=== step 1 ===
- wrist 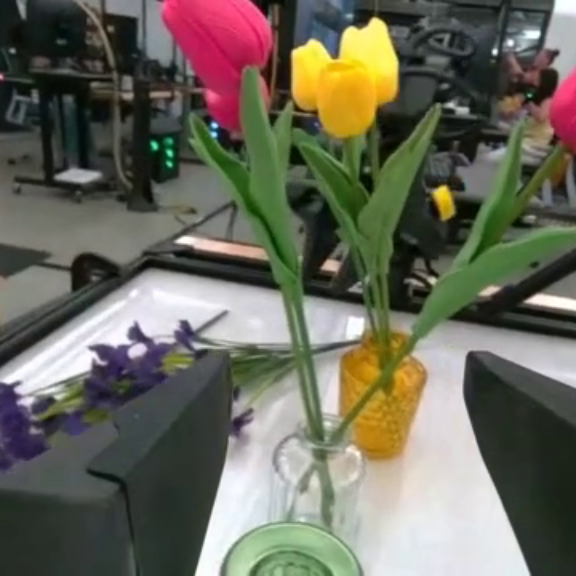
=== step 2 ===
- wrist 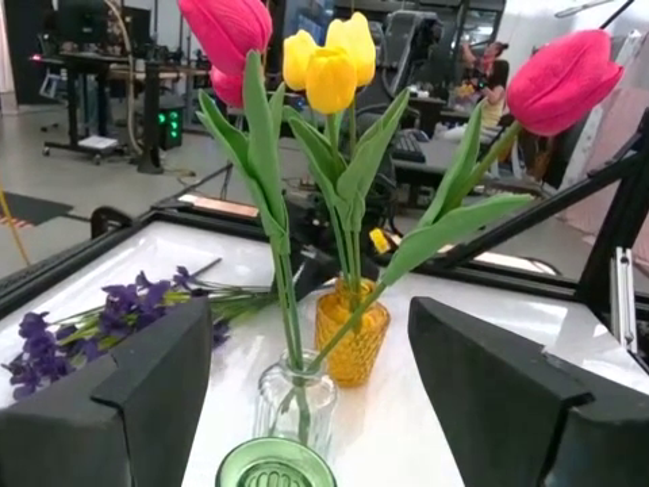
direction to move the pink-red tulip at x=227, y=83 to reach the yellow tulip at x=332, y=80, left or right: right
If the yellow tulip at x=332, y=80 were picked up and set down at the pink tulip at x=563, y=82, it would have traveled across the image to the right.
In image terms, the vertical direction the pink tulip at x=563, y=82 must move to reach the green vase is down.
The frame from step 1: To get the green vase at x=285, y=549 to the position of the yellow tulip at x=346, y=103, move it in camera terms 30 mm to the right, 197 mm up and 84 mm forward.
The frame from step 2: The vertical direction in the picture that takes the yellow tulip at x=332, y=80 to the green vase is down.
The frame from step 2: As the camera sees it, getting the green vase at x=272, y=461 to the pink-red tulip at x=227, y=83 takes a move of 21 mm to the left, 174 mm up and 19 mm forward.
